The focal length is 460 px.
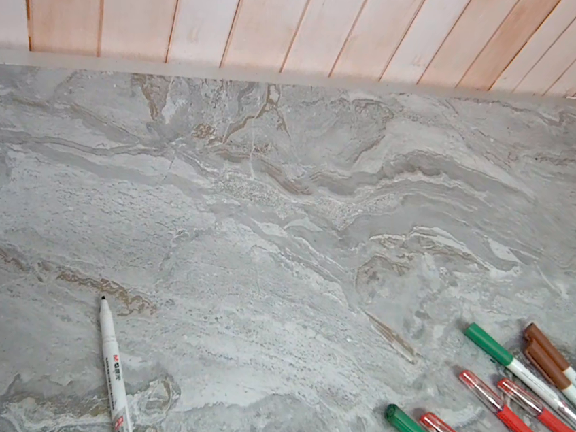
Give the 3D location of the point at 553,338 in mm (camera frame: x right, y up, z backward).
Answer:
(241, -108, -461)

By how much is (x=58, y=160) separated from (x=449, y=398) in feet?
1.172

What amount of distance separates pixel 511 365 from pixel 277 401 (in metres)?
0.214

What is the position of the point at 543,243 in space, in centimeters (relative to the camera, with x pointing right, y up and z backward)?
(27.0, -3.0, -53.7)

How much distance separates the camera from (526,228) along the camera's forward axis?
540mm

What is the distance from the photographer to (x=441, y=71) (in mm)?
668

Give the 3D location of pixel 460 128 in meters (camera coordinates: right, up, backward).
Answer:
(0.206, 0.098, -0.604)

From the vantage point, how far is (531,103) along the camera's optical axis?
0.720m

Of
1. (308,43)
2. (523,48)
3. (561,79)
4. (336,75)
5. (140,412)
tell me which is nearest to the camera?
(140,412)

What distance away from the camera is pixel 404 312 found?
40.6 centimetres

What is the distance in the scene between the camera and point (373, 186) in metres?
0.480

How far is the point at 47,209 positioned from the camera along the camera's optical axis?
1.057ft

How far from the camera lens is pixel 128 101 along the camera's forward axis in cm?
41.4

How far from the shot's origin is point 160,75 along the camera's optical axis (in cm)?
45.1

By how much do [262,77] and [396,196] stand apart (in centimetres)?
19.0

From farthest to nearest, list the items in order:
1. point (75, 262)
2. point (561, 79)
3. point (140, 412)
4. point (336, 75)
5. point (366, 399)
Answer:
point (561, 79) > point (336, 75) > point (366, 399) > point (75, 262) > point (140, 412)

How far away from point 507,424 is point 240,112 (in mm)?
344

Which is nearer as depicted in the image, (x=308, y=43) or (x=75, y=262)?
(x=75, y=262)

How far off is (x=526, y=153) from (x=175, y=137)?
0.455 m

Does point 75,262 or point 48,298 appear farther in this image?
point 75,262

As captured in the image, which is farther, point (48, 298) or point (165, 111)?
point (165, 111)

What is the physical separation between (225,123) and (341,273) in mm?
175

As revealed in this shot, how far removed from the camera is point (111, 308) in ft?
0.989
